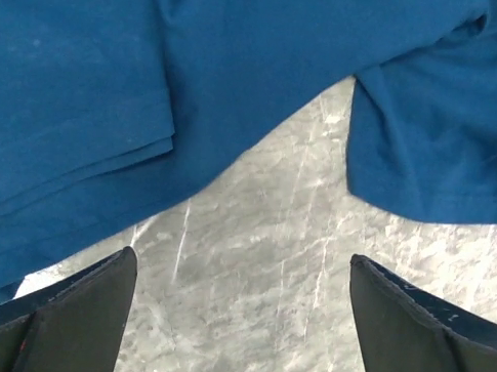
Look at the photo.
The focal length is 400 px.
- side offset from the gripper to the blue cloth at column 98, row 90: left by 0.083 m
